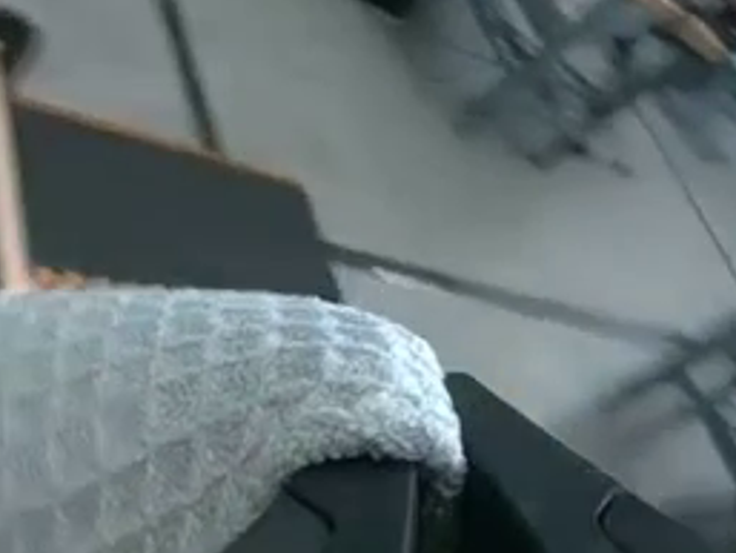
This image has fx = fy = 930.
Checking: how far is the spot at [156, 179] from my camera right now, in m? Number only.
2.14
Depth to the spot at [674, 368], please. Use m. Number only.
3.06
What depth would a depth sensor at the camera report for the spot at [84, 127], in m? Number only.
2.06
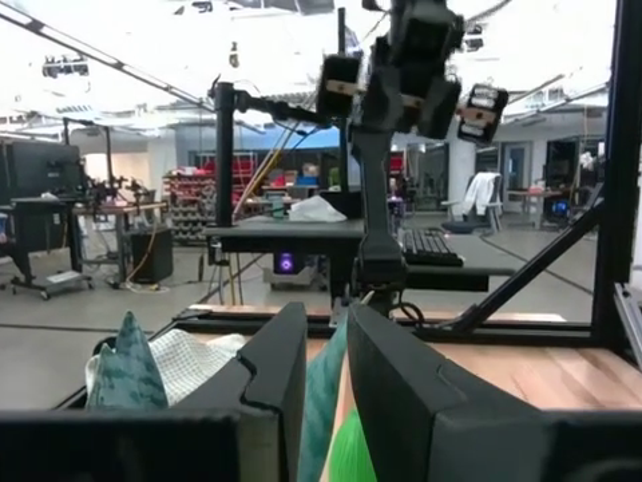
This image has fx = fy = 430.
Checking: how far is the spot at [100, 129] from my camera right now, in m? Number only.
4.56
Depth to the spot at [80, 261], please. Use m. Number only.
3.64
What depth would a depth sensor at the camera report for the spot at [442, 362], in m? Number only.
0.07
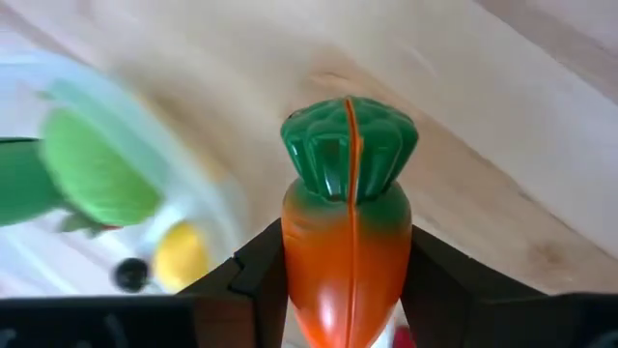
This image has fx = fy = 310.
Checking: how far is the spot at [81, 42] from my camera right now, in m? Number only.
0.21
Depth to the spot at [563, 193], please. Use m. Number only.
0.15
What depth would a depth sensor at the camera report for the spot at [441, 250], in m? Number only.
0.08
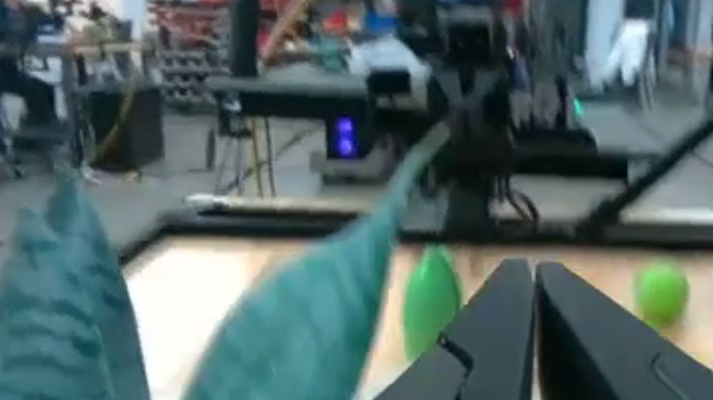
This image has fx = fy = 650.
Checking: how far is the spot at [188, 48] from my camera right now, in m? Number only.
3.95
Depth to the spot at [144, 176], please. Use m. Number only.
3.72
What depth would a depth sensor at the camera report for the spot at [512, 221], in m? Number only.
0.73
